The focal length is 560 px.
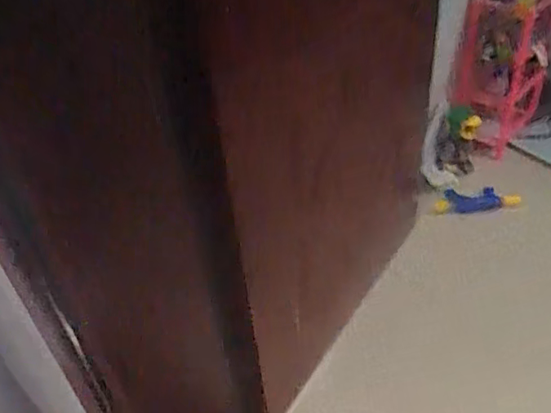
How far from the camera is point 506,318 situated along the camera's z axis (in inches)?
58.87

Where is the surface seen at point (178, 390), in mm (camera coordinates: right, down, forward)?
(-225, 426, 1288)

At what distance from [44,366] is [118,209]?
285 millimetres

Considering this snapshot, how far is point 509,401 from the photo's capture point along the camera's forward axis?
1.38 m

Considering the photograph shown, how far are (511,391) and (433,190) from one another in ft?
1.98

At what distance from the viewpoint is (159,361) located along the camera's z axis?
1242mm

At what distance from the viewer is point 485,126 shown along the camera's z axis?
1.85 metres

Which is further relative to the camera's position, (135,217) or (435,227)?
(435,227)

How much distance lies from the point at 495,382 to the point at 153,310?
860mm

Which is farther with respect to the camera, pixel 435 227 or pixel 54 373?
pixel 435 227

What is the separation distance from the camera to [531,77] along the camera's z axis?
1720 millimetres

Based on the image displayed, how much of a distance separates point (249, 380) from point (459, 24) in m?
1.09

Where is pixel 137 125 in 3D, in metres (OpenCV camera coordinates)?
(-0.165, -0.097, 0.664)

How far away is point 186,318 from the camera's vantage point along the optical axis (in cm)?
118.0

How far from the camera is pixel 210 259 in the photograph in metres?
1.08

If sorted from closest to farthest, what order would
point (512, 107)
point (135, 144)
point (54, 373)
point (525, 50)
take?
point (135, 144)
point (54, 373)
point (525, 50)
point (512, 107)

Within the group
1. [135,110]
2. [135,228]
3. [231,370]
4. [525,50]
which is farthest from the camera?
[525,50]

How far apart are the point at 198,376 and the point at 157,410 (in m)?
0.14

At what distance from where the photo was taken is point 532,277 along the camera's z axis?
5.864 feet

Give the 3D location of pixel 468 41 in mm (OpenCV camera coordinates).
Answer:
(537, -460, 1589)

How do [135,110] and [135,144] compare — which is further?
[135,144]

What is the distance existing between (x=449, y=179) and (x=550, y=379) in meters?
0.61

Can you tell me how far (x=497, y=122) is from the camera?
6.052 ft
